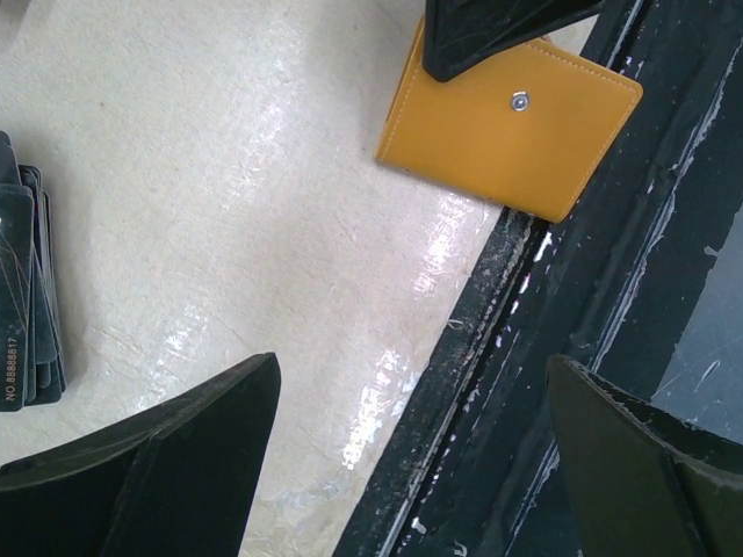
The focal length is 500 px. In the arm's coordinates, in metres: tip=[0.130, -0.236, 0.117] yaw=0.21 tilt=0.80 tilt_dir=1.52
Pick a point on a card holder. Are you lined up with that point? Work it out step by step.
Card holder: pixel (503, 132)
Spot straight below the gripper: (362, 313)
Error right in the image ≈ 0.061 m
Error up in the image ≈ 0.087 m
Image right, in the arm's axes = (cos(yaw), sin(yaw)) = (cos(0.21), sin(0.21)) = (0.978, 0.208)
Image up, in the arm's axes = (-sin(yaw), cos(yaw)) = (-0.208, 0.978)
Move = error right · image right + error up · image up = 0.061 · (0.978, 0.208) + 0.087 · (-0.208, 0.978) = (0.042, 0.098) m
New position = tip + move = (0.130, -0.236) + (0.042, 0.098) = (0.172, -0.138) m
Length of the move = √(0.042² + 0.098²) = 0.107 m
Lined up (within 0.02 m)? 0.107 ≥ 0.02, so no
